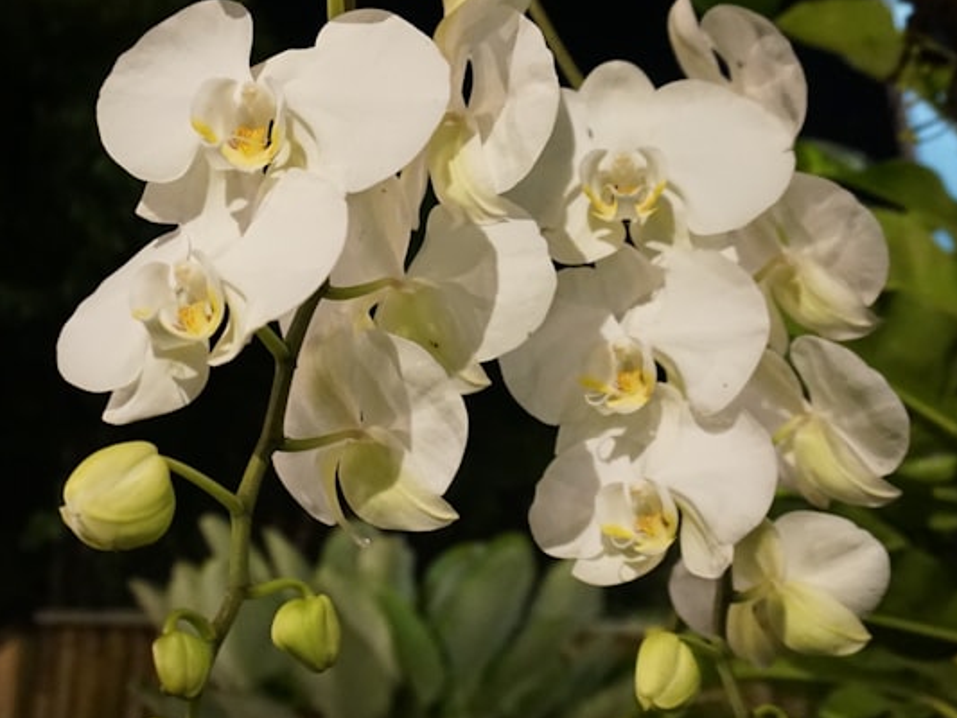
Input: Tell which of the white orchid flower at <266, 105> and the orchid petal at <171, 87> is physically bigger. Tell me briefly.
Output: I'd go with the white orchid flower.
